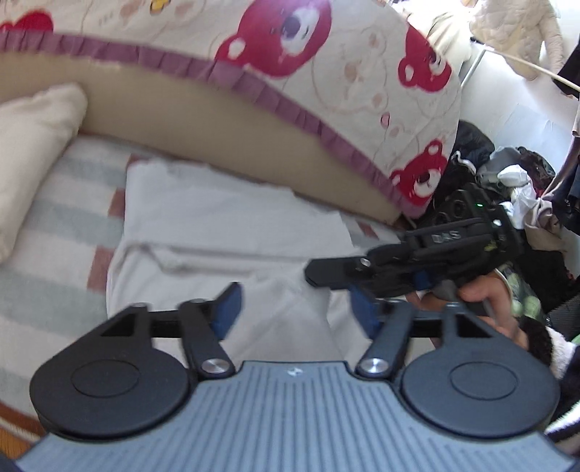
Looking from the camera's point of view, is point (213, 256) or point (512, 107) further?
point (512, 107)

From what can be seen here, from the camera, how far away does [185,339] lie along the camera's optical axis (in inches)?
2.83

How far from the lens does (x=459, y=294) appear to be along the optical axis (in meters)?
0.183

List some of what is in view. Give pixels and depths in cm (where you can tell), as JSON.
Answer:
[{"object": "striped bed", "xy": [54, 233]}, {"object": "white garment", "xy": [225, 233], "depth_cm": 41.8}]

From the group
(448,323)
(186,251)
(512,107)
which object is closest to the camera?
(448,323)

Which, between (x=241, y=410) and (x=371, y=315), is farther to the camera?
(x=371, y=315)

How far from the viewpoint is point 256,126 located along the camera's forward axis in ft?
1.841

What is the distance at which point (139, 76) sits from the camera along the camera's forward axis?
0.404 metres

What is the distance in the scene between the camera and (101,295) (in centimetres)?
24.1

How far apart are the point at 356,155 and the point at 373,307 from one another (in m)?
0.603

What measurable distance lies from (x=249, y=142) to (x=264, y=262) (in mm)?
296

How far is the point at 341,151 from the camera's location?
628 millimetres

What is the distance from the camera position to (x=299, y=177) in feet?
2.249

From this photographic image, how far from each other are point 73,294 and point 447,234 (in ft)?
1.172

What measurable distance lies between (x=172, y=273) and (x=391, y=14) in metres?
0.705

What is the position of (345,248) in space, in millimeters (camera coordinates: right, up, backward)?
(111, -45, -571)

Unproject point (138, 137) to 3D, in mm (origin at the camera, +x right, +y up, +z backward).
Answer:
(-330, 191, -485)

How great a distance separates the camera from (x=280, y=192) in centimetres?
62.0
